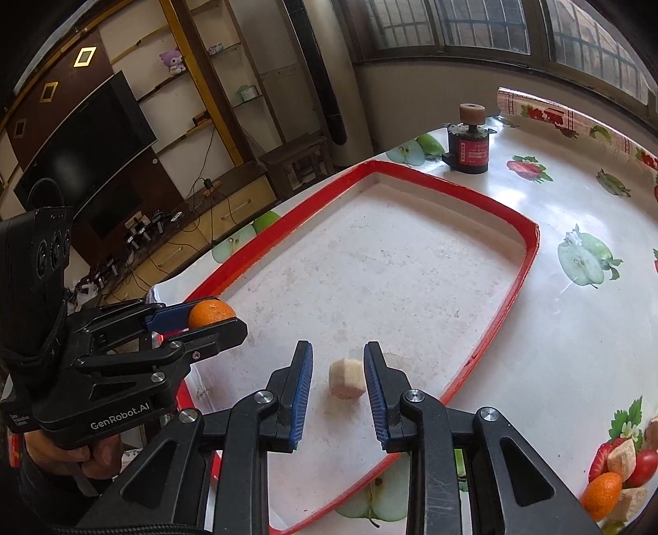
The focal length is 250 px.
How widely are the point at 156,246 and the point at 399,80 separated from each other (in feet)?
6.544

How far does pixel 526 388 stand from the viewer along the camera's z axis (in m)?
0.122

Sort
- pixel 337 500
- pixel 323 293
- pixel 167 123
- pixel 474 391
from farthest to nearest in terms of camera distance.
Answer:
pixel 167 123 → pixel 323 293 → pixel 474 391 → pixel 337 500

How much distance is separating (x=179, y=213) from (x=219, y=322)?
1860 mm

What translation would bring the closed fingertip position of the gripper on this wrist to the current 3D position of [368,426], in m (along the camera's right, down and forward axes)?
(0.019, 0.053, 0.010)

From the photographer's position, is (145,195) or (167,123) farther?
(145,195)

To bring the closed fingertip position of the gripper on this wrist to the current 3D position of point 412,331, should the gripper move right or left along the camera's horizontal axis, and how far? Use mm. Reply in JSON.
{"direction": "right", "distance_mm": 53}

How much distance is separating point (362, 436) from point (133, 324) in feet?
0.562

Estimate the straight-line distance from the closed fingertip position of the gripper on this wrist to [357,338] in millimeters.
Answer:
51

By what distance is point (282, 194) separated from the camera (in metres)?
1.643

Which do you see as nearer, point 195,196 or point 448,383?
point 448,383

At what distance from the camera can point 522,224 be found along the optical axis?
0.569ft

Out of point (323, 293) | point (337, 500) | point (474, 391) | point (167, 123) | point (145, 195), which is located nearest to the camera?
point (337, 500)

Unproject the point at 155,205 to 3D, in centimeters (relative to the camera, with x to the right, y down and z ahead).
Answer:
(-141.5, -60.9, 155.9)

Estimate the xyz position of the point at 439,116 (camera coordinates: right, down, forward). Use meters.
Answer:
(0.665, -1.065, 1.264)

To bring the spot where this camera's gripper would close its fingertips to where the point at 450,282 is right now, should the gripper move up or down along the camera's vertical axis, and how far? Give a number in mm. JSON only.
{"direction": "up", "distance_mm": 37}

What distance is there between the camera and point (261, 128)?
5.327 feet

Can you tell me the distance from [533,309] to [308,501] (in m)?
0.210

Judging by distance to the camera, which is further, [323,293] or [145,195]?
[145,195]

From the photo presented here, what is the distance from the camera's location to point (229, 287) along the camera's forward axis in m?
0.233

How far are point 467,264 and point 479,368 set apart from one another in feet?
0.292

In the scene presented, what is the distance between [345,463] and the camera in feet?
0.416

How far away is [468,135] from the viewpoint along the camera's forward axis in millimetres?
241

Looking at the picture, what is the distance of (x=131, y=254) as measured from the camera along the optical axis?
56.26 inches

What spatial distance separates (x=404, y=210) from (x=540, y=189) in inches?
7.76

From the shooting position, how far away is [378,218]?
252 mm

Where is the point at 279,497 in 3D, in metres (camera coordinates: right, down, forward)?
(-0.036, 0.139, 0.118)
